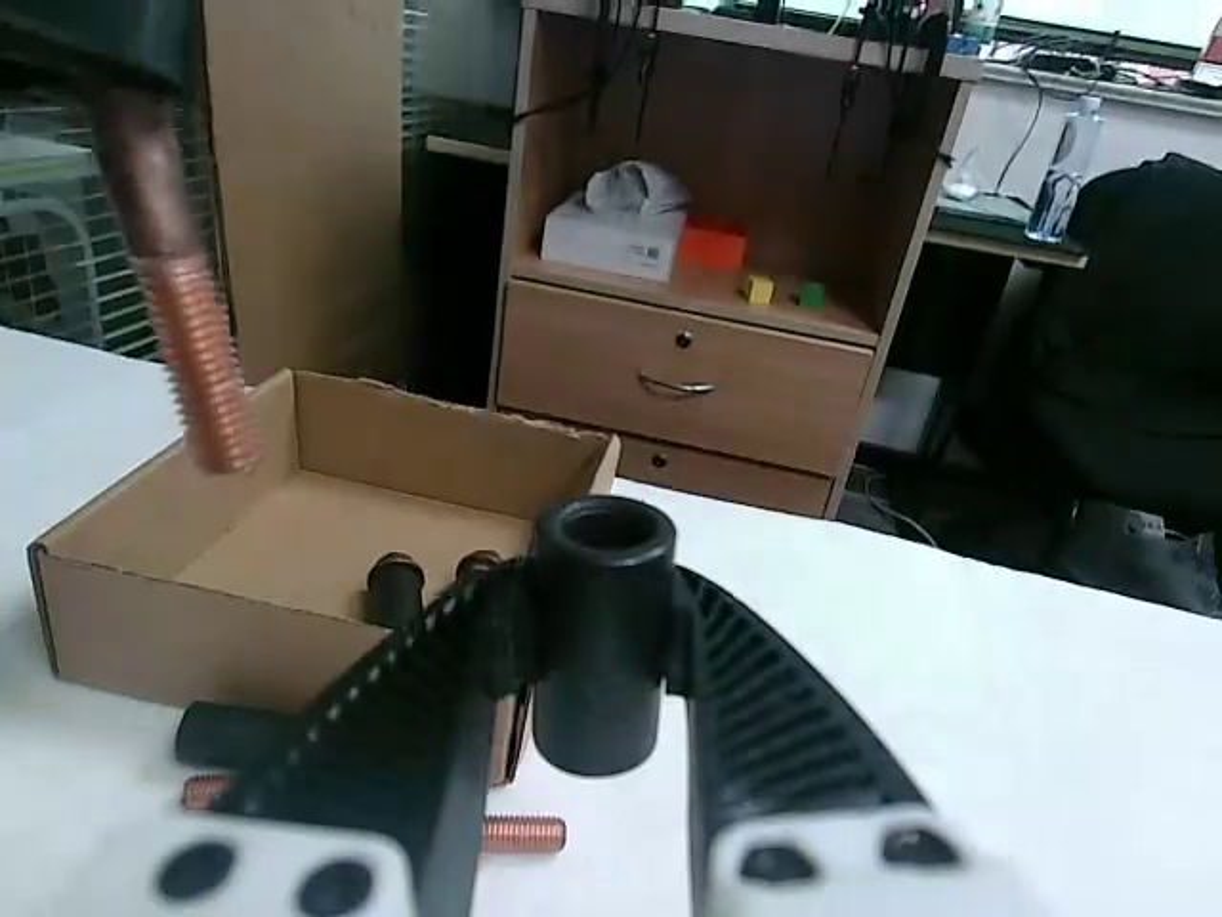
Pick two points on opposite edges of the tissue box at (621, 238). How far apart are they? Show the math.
Actual span ≈ 21.3 cm
Edge pixels: (544, 227), (676, 247)
Span in pixels = √((676 − 544)² + (247 − 227)²) = 134 px
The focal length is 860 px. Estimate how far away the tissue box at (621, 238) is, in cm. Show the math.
Depth = focal length × actual span / span in pixels = 860 × 21.3 / 134 = 136.7 cm
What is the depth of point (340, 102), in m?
1.48
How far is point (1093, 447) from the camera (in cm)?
170.8
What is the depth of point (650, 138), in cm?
149.6
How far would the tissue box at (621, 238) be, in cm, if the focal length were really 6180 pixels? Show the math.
Depth = focal length × actual span / span in pixels = 6180 × 21.3 / 134 = 982.3 cm
